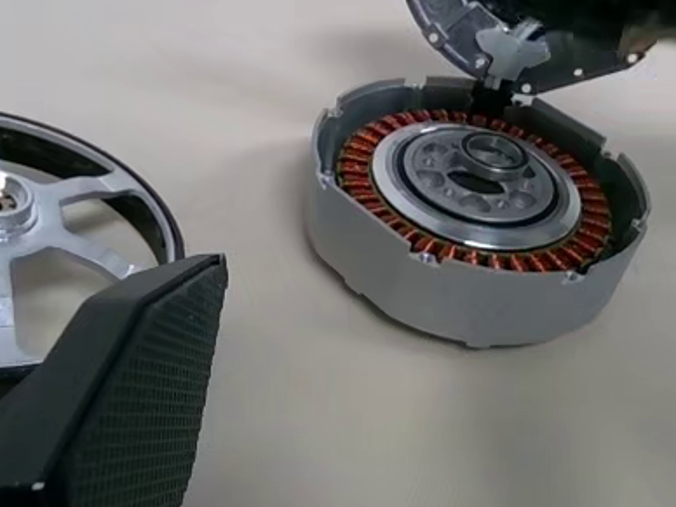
**Question:** Given point (413, 189) and point (504, 58), return the one farther from the camera.
**Answer:** point (504, 58)

**Question:** How much distance separates the camera from point (500, 222)? (Unit: m)
**Answer:** 0.170

**Question:** Please compute the straight-line distance between point (478, 471) and point (319, 169). (Unit: m)
**Answer:** 0.080

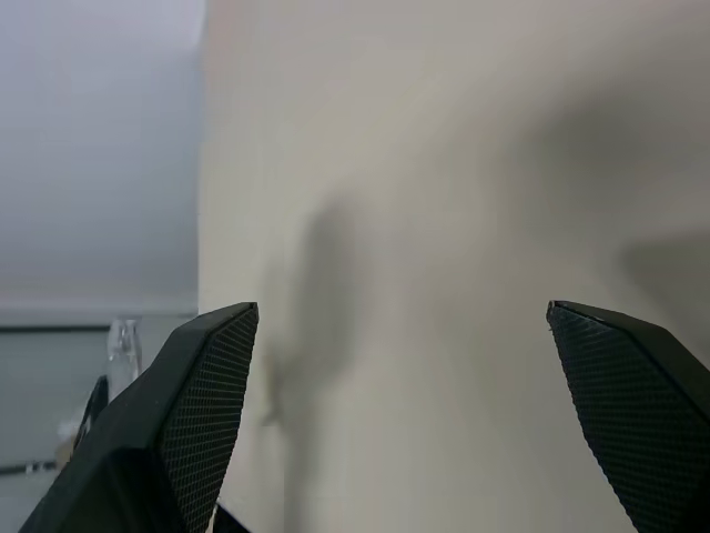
**Question:** Given point (611, 271) and point (642, 461), return the one farther from the camera.
**Answer:** point (611, 271)

**Question:** How much distance separates the camera from point (636, 365)? (Unit: m)
**Answer:** 0.071

**Question:** Please compute the straight-line distance between point (611, 271) and point (656, 378). (Unit: m)
**Answer:** 0.066

